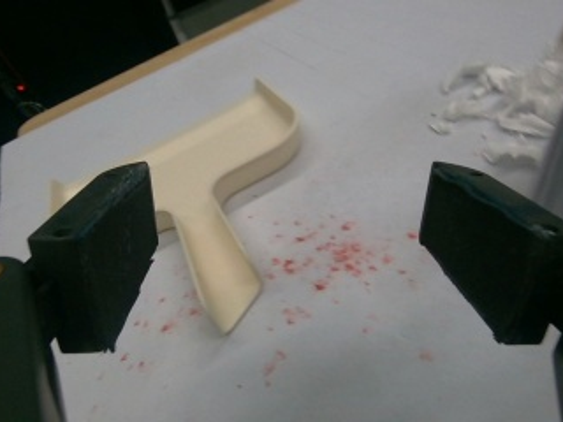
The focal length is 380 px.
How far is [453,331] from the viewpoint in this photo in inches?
5.95

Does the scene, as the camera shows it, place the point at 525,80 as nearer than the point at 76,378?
No

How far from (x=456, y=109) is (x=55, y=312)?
241 mm

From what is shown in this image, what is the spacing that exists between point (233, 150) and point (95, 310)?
0.663ft

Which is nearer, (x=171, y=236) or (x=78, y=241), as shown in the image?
(x=78, y=241)

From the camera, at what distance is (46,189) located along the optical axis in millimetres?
297

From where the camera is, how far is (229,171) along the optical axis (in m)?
0.222

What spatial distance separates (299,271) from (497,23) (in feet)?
0.853

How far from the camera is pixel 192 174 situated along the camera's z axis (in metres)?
0.260

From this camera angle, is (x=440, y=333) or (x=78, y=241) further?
(x=440, y=333)

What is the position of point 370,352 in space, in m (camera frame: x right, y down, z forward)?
(0.035, 0.057, 0.153)

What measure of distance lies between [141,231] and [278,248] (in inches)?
4.26

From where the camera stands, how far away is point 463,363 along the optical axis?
14.3cm

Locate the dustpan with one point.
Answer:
[222, 166]

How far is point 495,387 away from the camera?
0.135 meters

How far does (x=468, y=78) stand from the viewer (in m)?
0.260

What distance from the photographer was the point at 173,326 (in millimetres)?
183

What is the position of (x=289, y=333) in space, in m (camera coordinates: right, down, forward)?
(0.003, 0.053, 0.167)
